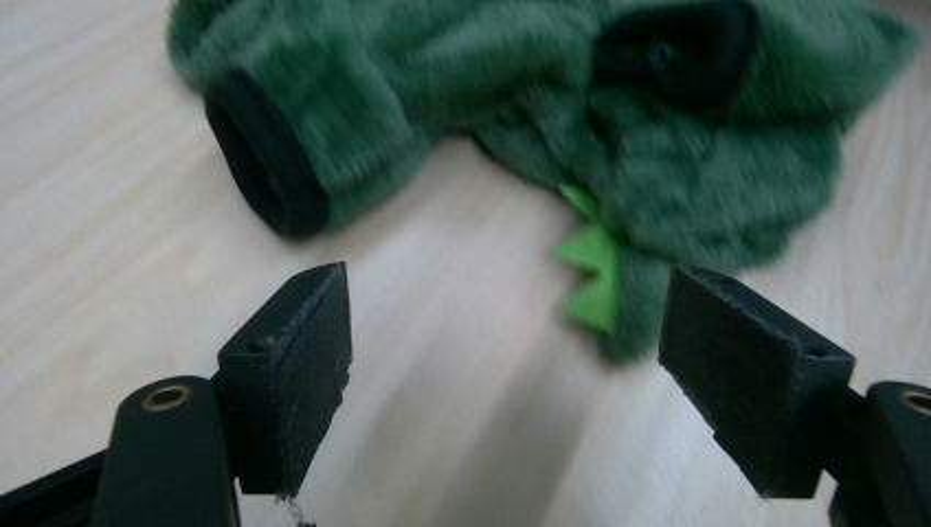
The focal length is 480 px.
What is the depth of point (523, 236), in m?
0.152
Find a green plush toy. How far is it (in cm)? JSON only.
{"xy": [668, 108], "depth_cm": 13.5}
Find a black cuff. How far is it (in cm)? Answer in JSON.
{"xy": [266, 159], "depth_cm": 12.5}
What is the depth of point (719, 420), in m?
0.078
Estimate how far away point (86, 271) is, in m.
0.138
